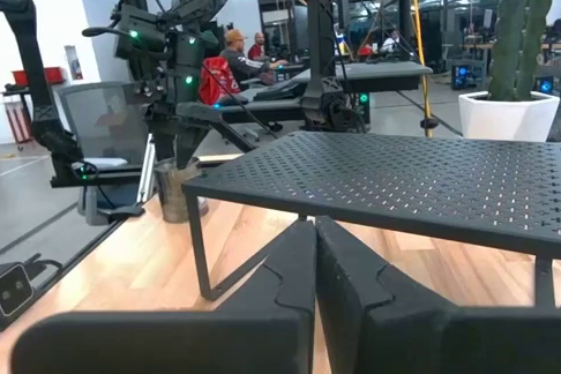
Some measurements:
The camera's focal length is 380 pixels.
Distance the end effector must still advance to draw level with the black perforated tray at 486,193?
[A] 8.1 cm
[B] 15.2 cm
B

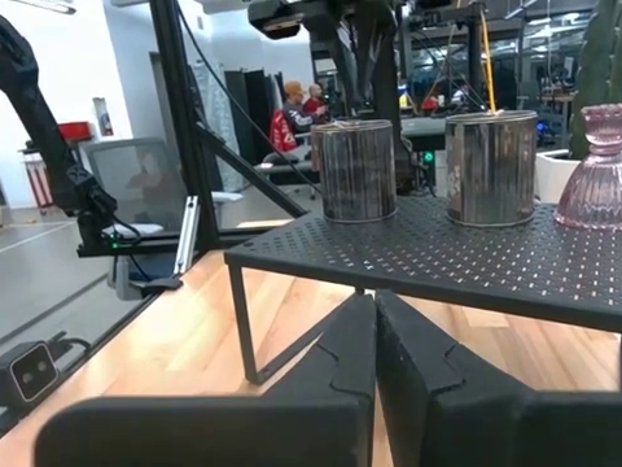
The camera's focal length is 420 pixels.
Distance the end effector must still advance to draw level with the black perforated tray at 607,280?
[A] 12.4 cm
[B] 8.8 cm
A

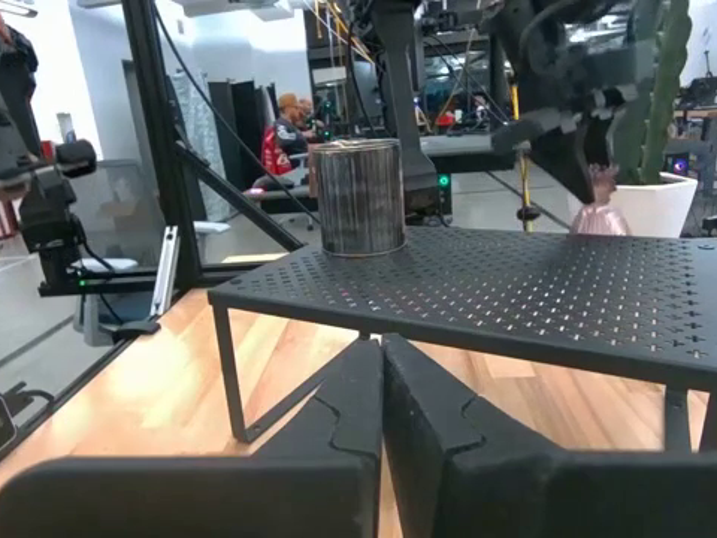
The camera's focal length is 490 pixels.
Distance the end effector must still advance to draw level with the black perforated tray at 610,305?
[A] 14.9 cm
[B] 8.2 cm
A

